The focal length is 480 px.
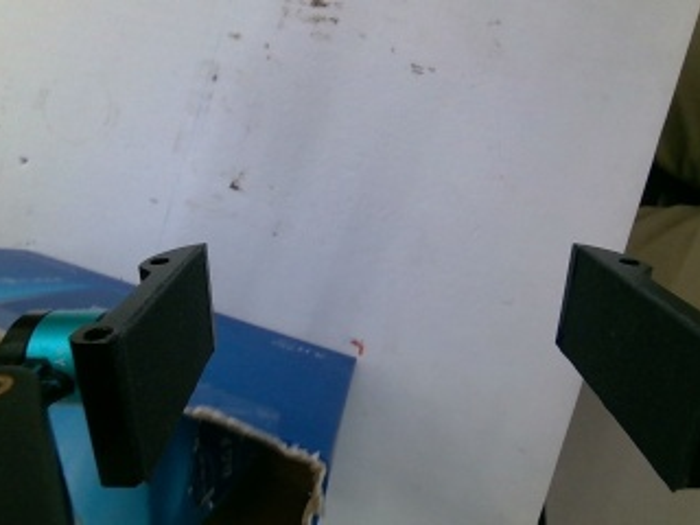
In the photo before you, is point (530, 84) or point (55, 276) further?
point (530, 84)

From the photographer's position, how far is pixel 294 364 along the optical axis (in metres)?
0.257

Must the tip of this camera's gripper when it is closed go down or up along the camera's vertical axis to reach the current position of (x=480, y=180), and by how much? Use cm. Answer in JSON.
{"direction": "up", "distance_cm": 6.1}

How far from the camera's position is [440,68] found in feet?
1.032

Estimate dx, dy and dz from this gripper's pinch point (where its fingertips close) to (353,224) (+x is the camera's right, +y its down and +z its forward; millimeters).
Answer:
(-7, -33, 204)

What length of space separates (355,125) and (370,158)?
0.080 ft

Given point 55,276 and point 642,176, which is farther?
point 642,176

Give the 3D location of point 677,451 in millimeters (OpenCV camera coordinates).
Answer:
(51, 30, 74)

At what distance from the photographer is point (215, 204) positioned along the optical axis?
12.70 inches

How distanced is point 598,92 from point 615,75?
0.052 feet

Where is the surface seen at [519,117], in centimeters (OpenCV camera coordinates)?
(11.1, -9.5, 31.1)

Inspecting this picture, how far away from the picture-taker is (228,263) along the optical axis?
0.322 meters

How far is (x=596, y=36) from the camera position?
0.309m

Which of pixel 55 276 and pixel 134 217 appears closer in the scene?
pixel 55 276

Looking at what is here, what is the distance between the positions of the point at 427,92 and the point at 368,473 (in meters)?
0.256

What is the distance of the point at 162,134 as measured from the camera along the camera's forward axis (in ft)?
1.068

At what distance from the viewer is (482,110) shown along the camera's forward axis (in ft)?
1.026

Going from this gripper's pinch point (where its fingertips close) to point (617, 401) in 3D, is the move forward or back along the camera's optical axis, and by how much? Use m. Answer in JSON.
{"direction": "back", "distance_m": 0.025}

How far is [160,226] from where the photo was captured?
0.325 m

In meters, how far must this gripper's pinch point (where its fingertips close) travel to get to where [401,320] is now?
0.205

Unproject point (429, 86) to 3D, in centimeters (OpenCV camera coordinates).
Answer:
(5.3, -11.7, 31.5)

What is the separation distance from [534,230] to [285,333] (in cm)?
17.8

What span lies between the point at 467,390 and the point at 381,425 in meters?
0.061

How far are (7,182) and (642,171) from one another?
0.432 meters

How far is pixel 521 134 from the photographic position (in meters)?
0.311
